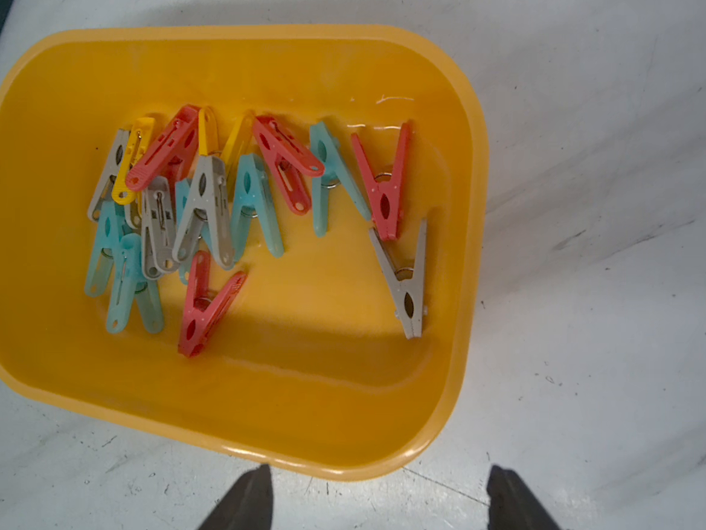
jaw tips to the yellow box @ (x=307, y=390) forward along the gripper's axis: 10.2cm
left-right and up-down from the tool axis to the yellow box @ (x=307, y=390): 4.1cm left / 6.6cm down
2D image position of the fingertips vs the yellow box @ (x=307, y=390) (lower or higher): lower
